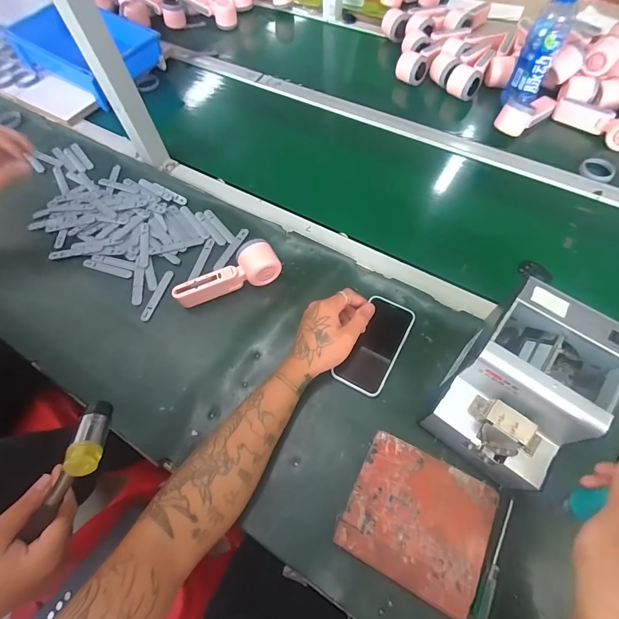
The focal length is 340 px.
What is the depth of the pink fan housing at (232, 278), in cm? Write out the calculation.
Edges: (184, 307), (274, 251)
Physical span across the view ≈ 16.7 cm
Span in the image = √((274 - 184)² + (307 - 251)²) = 106 px
Distance from the camera = focal length × physical span / span in the image = 340 × 16.7 / 106 = 53.6 cm
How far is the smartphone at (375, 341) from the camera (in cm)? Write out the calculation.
Edges: (395, 302), (352, 388)
Physical span across the view ≈ 13.8 cm
Span in the image = √((395 - 352)² + (388 - 302)²) = 96 px
Distance from the camera = focal length × physical span / span in the image = 340 × 13.8 / 96 = 48.9 cm
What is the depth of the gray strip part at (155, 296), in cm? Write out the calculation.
Edges: (171, 270), (143, 322)
Physical span across the view ≈ 9.6 cm
Span in the image = √((171 - 143)² + (322 - 270)²) = 59 px
Distance from the camera = focal length × physical span / span in the image = 340 × 9.6 / 59 = 55.3 cm
